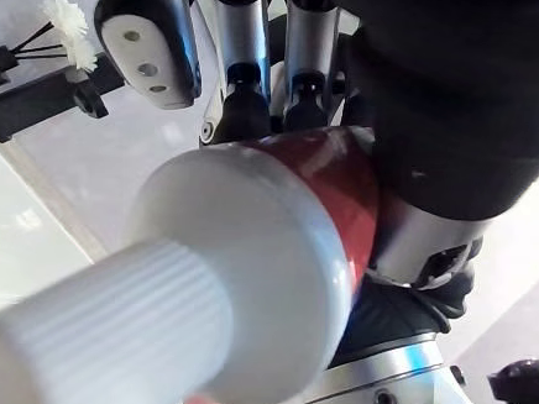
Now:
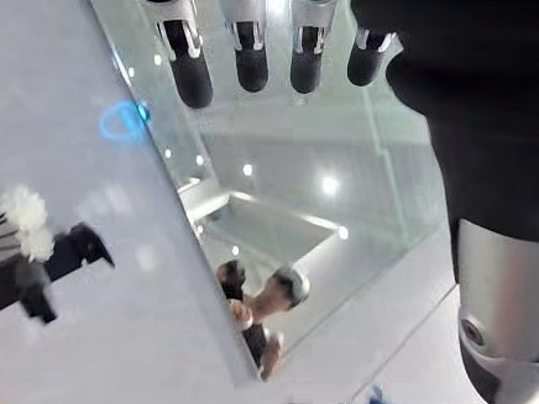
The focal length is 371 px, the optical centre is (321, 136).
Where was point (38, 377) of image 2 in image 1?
[97, 178]
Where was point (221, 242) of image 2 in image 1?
hidden
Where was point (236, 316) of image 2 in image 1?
hidden
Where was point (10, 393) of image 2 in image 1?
[74, 188]
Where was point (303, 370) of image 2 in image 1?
hidden
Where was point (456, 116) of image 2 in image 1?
on the gripper
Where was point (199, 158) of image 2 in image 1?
out of view
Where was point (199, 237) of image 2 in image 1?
hidden
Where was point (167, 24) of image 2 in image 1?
on the gripper
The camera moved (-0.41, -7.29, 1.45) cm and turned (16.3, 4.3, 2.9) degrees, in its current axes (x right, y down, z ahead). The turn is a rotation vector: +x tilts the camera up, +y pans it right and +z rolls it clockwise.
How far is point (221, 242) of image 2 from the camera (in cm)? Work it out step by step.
Same point in image 1: hidden, so can't triangulate
Depth by eye: about 57.7 cm
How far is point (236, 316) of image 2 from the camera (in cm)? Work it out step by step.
Same point in image 1: hidden, so can't triangulate
Depth by eye: about 60.1 cm
